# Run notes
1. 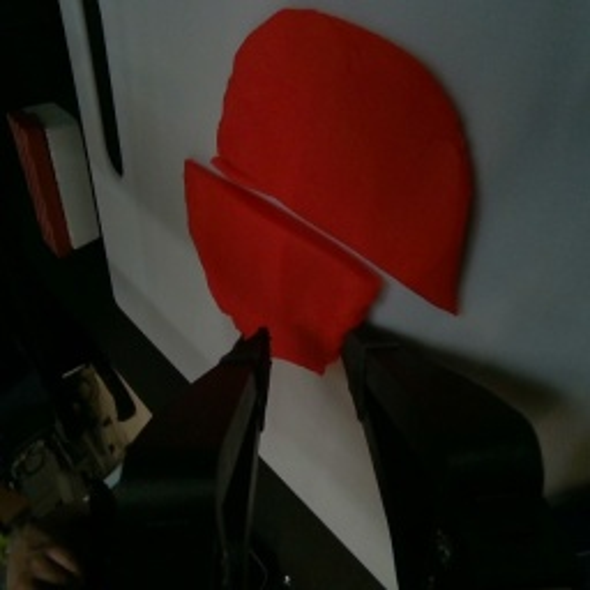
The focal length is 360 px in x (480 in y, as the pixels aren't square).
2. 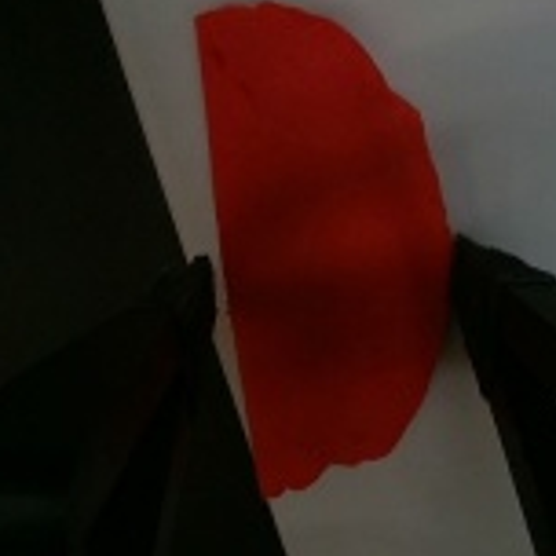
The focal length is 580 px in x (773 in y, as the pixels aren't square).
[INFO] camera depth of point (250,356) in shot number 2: 16.3 cm
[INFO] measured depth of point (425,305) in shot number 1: 12.2 cm
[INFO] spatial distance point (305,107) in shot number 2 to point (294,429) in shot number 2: 6.8 cm
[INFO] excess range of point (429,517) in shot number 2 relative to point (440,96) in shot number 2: 3.2 cm
